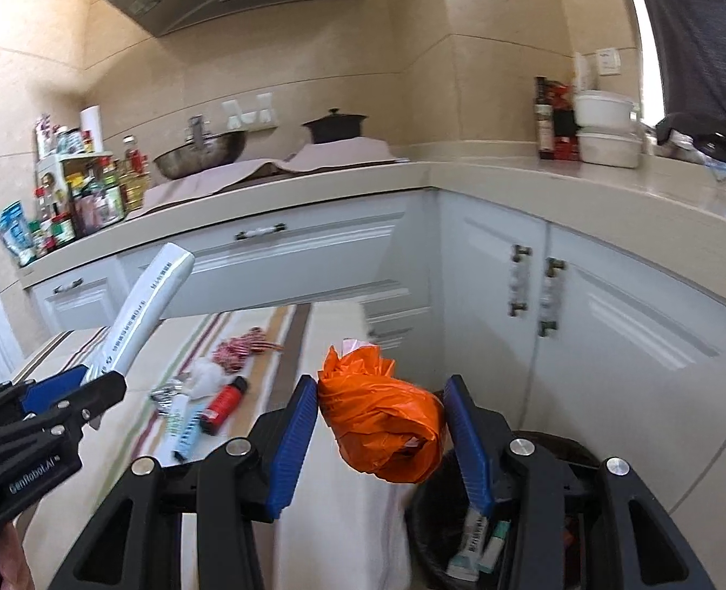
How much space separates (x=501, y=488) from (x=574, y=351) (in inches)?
16.42

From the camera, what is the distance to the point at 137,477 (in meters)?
0.058

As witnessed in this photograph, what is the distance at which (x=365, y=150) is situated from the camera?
0.830 meters

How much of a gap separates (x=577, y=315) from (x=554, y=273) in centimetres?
6.5

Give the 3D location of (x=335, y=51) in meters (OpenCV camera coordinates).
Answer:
(-0.119, -0.941, 1.034)

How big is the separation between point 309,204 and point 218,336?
0.383m

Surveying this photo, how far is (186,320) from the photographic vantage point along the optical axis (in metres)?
0.521

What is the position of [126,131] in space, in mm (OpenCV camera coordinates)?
(-972, -665, 979)

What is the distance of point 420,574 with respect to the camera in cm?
30.8

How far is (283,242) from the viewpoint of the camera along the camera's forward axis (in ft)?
2.445

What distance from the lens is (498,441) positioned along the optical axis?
7.7cm

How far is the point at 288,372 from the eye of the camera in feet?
1.171

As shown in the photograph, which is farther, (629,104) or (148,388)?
(629,104)

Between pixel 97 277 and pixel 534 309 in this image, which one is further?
pixel 97 277

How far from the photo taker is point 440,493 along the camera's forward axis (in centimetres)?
40.5

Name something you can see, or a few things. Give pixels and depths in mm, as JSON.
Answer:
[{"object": "black trash bin", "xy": [444, 518], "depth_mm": 405}, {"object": "crumpled orange plastic bag", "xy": [383, 417], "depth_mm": 102}, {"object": "blue-print wrapper", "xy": [185, 431], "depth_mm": 259}, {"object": "red-and-black tube", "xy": [226, 404], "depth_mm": 290}, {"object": "white wad", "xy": [204, 377], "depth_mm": 313}]

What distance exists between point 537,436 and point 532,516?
0.451m

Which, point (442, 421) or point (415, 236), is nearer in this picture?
point (442, 421)
